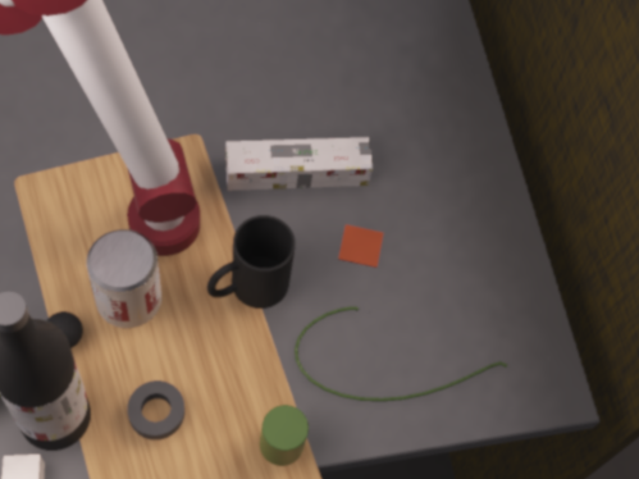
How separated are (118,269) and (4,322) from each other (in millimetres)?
245

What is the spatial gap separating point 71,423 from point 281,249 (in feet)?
0.997

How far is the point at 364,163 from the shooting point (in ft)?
4.155

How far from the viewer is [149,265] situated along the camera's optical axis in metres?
1.107

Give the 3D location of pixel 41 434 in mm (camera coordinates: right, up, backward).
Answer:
(-282, -198, -1066)

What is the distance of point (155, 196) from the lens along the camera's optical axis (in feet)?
3.653

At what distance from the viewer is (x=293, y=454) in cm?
110.0

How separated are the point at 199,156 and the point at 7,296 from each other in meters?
0.464

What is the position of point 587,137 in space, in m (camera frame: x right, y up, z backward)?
(0.323, 0.123, -1.253)

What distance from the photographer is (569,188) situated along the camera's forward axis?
1.325 m

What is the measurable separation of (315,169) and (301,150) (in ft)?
0.103

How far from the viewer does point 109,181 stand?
4.175ft

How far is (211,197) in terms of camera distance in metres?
1.275

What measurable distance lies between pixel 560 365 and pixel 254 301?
365mm

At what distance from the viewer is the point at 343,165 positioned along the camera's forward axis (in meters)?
1.262

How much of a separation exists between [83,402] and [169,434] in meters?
0.106

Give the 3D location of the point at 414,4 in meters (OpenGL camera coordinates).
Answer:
(0.132, 0.326, -1.441)

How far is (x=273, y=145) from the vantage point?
1.266 m
